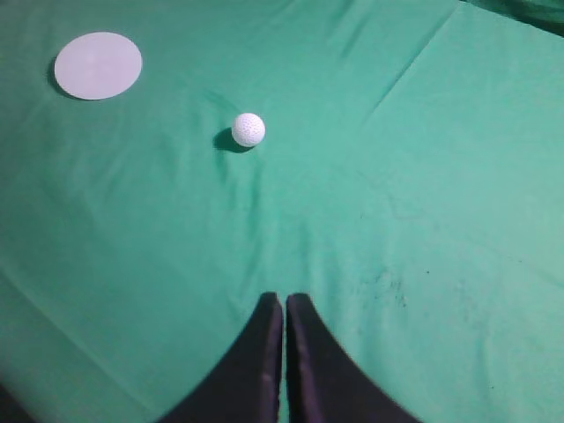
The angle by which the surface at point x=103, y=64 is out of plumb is 86 degrees.
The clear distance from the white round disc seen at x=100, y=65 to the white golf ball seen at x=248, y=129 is 0.187 meters.
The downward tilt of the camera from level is 61 degrees.
